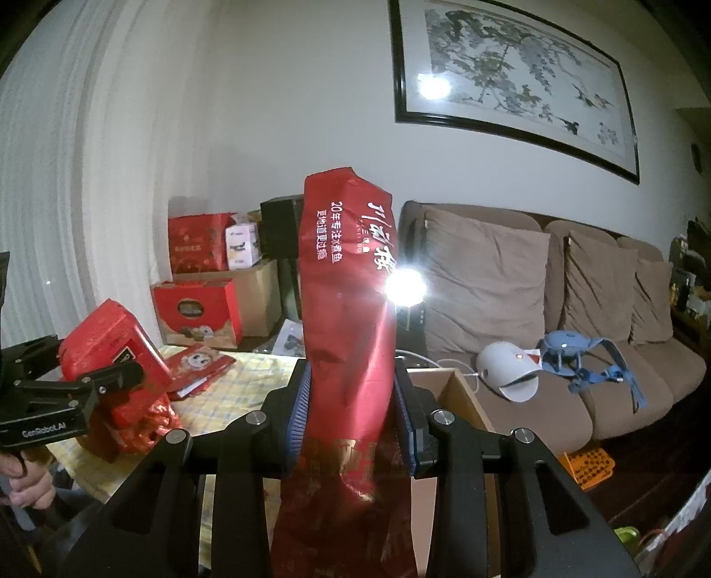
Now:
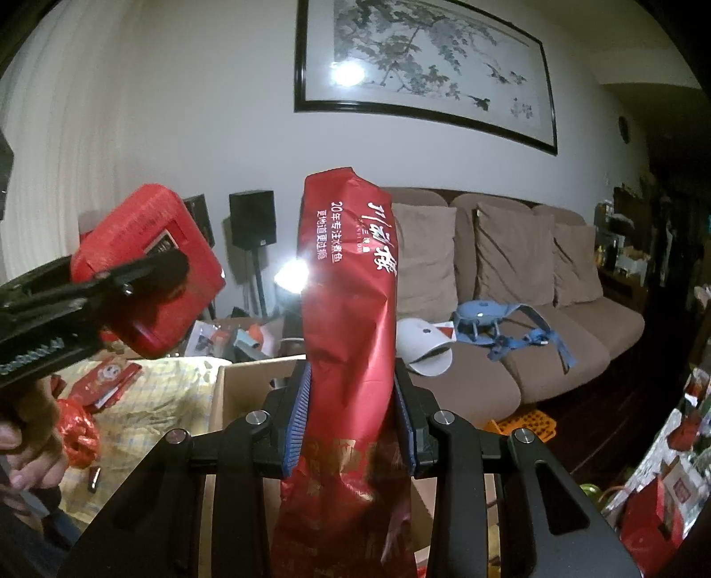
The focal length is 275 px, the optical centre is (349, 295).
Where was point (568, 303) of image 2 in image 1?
[642, 342]
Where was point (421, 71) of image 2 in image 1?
[515, 90]
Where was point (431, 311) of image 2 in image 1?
[523, 337]
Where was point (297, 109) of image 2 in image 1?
[397, 120]
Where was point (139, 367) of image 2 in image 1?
[232, 360]
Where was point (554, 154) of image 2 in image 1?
[637, 183]
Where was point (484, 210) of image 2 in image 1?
[575, 239]
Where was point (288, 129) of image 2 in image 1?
[387, 139]
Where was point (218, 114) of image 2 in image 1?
[318, 117]
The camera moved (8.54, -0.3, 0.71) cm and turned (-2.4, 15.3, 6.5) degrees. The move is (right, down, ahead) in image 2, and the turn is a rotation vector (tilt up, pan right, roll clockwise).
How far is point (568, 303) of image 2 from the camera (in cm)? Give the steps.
Same point in image 1: (642, 342)
Lens distortion: too large to triangulate
Depth by eye ≈ 112.0 cm
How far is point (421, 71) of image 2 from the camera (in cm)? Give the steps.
Same point in image 1: (515, 90)
Lens distortion: too large to triangulate
Depth by eye ≈ 99.9 cm
